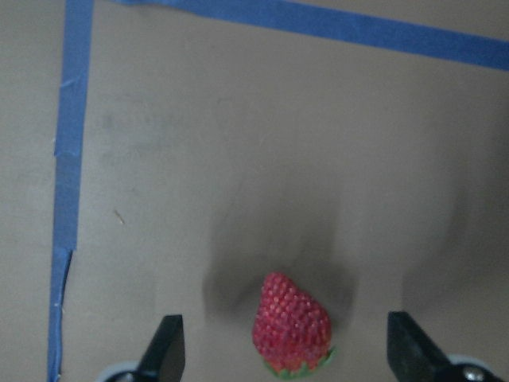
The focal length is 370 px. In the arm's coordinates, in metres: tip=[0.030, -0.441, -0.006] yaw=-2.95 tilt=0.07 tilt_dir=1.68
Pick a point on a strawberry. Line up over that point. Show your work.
Strawberry: at (292, 324)
Going straight down, the gripper lands at: (283, 325)
Gap right in the picture ≈ 0.002 m
Gap up in the picture ≈ 0.013 m
Picture right, in the arm's axes = (cos(yaw), sin(yaw)) = (cos(-2.95), sin(-2.95)) = (-0.982, -0.190)
Picture up, in the arm's axes = (-sin(yaw), cos(yaw)) = (0.190, -0.982)
Move = gap right × picture right + gap up × picture up = 0.002 × (-0.982, -0.190) + 0.013 × (0.190, -0.982) = (0.001, -0.013) m
Target = tip + move = (0.030, -0.441) + (0.001, -0.013) = (0.031, -0.454) m
Distance to move = √(0.001² + (-0.013)²) = 0.013 m
Lined up before moving (within 0.02 m)? 0.013 < 0.02, so yes
